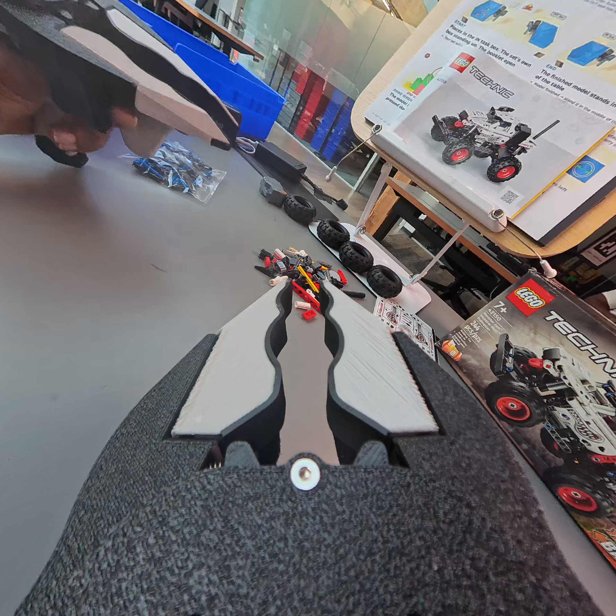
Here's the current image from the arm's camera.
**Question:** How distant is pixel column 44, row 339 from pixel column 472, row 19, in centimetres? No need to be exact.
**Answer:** approx 56 cm

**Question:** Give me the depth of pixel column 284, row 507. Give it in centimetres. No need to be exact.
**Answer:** It's 5 cm away.

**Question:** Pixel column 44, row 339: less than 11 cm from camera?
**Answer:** no

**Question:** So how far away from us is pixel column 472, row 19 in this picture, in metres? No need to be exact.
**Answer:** Roughly 0.33 m from the viewpoint.

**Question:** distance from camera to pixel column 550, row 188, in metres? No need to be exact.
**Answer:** Pixel column 550, row 188 sits about 0.28 m away.

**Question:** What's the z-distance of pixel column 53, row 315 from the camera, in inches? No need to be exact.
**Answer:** Depth: 6 in.

